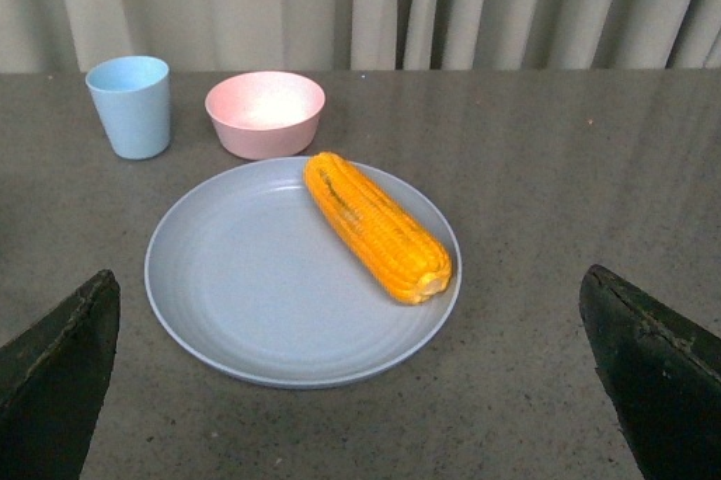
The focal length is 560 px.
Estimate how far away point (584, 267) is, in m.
0.430
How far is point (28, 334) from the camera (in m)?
0.080
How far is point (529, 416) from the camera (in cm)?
32.7
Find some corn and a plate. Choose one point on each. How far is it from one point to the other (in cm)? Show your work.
Corn: at (403, 256), depth ≈ 37.6 cm
Plate: at (255, 285), depth ≈ 40.8 cm
Difference in the image plane ≈ 10.5 cm
Depth difference = 40.8 - 37.6 = 3.2 cm
Distance = √(difference in the image plane² + depth difference²) = √(10.5² + 3.2²) = 11.0 cm
